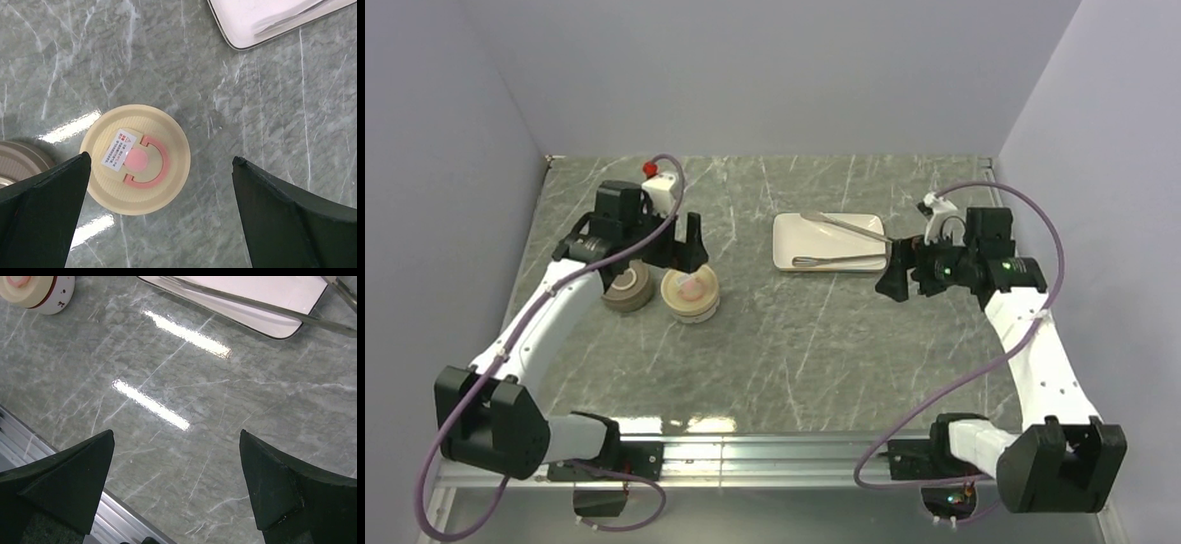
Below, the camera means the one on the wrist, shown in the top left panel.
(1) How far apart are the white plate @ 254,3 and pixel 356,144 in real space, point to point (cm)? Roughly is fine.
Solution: Just about 28 cm.
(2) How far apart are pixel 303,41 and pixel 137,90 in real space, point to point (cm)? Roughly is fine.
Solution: Just about 26 cm.
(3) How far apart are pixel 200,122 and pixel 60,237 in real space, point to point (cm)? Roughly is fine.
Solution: Just about 25 cm.
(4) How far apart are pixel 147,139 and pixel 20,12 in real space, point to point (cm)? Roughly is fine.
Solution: Just about 22 cm.
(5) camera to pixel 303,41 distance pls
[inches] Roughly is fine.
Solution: About 15 in.
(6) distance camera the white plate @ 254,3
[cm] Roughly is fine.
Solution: Looks like 35 cm.
